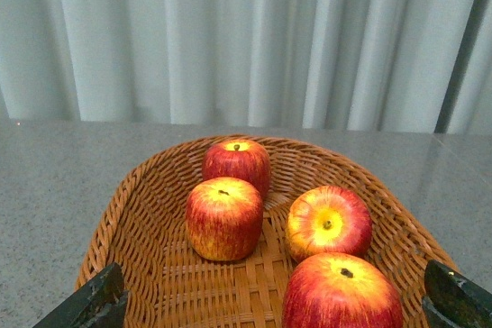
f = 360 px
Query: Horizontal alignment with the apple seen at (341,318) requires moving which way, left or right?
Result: Right
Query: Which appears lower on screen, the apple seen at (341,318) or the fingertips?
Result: The apple seen at (341,318)
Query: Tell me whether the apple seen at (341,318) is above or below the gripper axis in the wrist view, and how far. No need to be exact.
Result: 0.08 m down
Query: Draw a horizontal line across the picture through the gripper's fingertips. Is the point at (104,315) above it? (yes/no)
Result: No
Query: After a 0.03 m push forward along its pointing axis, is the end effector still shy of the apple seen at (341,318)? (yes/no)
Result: Yes
